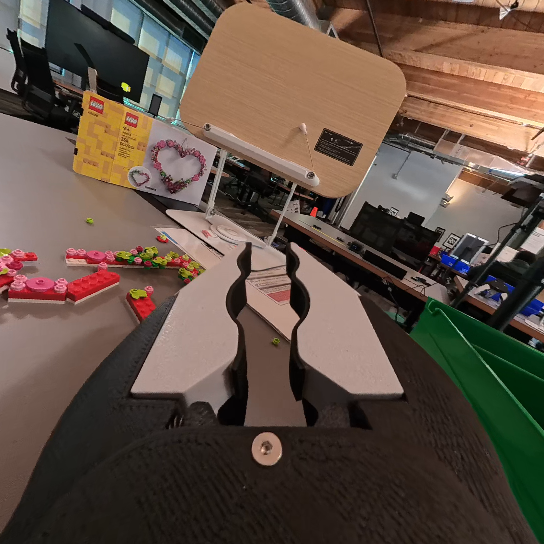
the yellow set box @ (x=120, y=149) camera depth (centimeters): 47.9
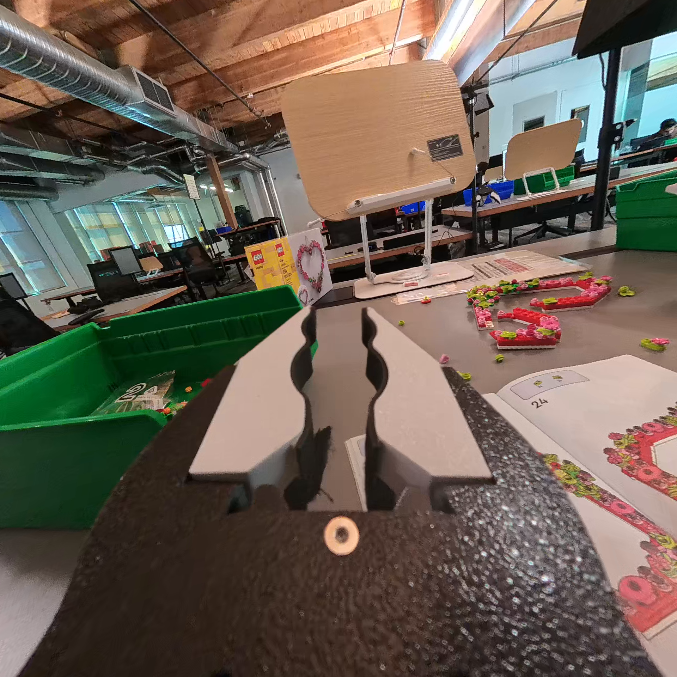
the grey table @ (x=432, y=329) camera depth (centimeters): 36.7
